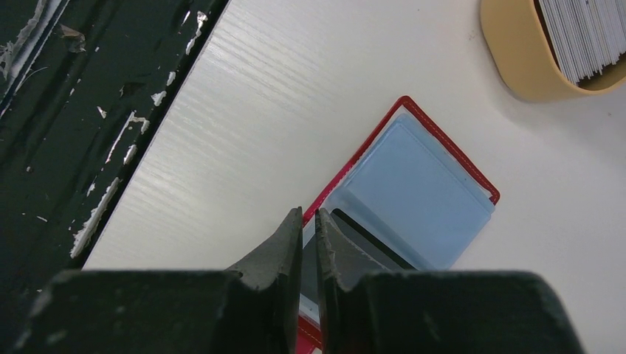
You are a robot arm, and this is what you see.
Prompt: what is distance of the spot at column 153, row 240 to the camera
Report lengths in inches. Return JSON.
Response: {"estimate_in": 6.9}

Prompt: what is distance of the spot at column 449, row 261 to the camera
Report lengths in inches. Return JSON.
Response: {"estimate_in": 8.3}

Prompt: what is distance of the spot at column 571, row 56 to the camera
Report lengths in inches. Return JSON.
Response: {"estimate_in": 7.8}

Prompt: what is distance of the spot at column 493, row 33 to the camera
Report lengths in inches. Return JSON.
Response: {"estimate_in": 8.2}

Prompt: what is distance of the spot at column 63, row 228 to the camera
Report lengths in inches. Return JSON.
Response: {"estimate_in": 6.5}

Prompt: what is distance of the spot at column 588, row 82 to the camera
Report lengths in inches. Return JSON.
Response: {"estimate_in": 8.1}

